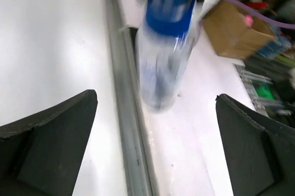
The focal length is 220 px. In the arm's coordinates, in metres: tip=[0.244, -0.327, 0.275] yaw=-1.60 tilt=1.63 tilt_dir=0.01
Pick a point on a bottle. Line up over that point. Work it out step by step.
Bottle: at (167, 31)
Spot straight below the gripper: (55, 188)
Error right in the image ≈ -0.024 m, ignoring height (the point only appears right of the landing spot because of the viewpoint)
Error up in the image ≈ -0.001 m
Image right, in the arm's axes = (cos(yaw), sin(yaw)) = (cos(-1.60), sin(-1.60)) = (-0.029, -1.000)
Image up, in the arm's axes = (-sin(yaw), cos(yaw)) = (1.000, -0.029)
Move = error right × image right + error up × image up = -0.024 × (-0.029, -1.000) + (-0.001) × (1.000, -0.029) = (0.000, 0.024) m
Target = tip + move = (0.244, -0.327) + (0.000, 0.024) = (0.244, -0.303) m
Distance to move = √(0.000² + 0.024²) = 0.024 m
Lined up already (within 0.02 m)? 0.024 ≥ 0.02, so no
